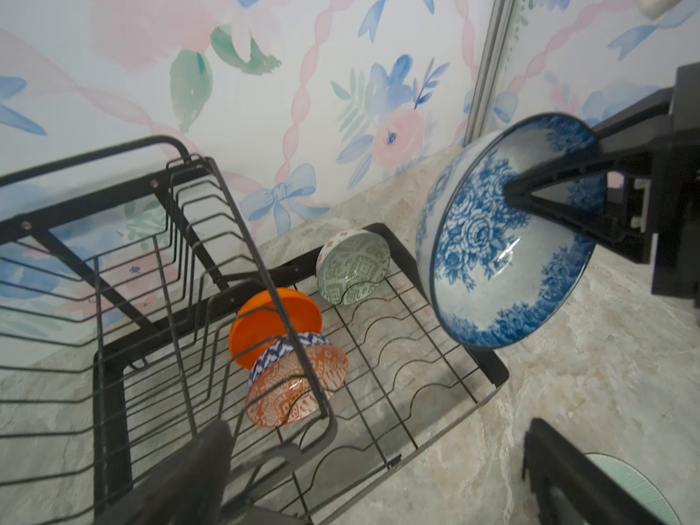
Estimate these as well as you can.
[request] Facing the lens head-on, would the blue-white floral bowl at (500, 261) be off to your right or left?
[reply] left
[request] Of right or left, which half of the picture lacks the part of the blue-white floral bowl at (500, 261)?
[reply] left
